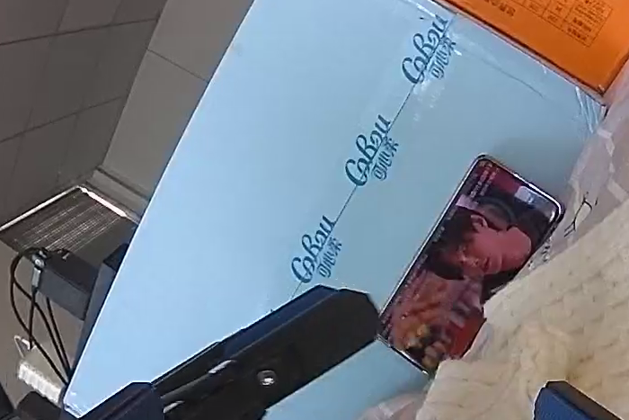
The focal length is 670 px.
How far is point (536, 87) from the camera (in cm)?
45.8
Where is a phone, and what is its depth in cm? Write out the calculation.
Location: (499, 218)
Endpoints: (406, 357), (525, 179)
Apparent size = sqrt((525 - 406)^2 + (357 - 179)^2) = 214 px
True size ≈ 15.3 cm
Distance from the camera = focal length * true size / apparent size = 670 * 15.3 / 214 = 47.9 cm
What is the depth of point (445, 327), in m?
0.472
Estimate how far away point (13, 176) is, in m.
3.487
